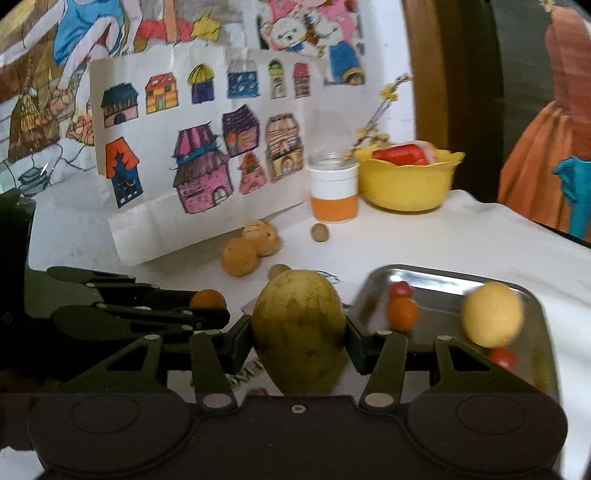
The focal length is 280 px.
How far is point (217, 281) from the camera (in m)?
0.340
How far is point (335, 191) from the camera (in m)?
0.421
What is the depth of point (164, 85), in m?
0.254
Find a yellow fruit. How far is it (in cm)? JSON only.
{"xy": [298, 324], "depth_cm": 11.4}
